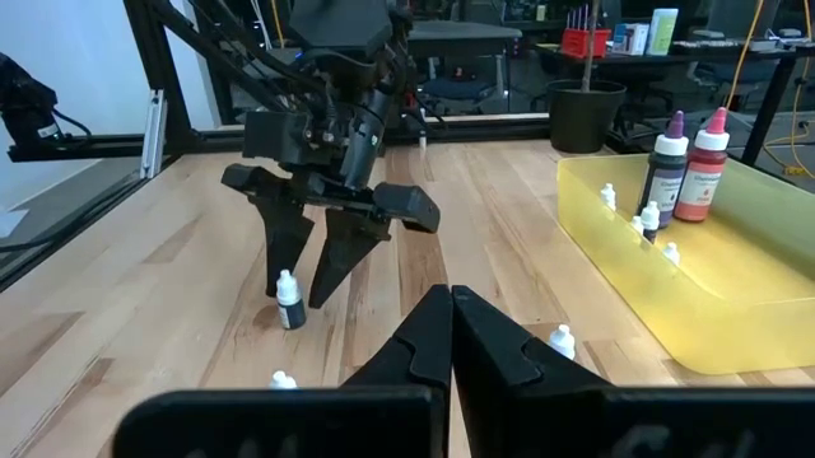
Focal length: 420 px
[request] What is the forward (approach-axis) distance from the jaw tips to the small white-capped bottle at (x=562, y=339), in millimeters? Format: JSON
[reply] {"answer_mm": 117}
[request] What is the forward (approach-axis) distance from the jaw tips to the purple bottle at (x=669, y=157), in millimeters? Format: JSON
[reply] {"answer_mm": 314}
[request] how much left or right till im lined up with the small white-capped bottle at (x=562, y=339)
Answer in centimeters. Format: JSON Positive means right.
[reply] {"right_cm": 8.2}
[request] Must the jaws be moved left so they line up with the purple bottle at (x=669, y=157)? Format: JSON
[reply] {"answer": false}
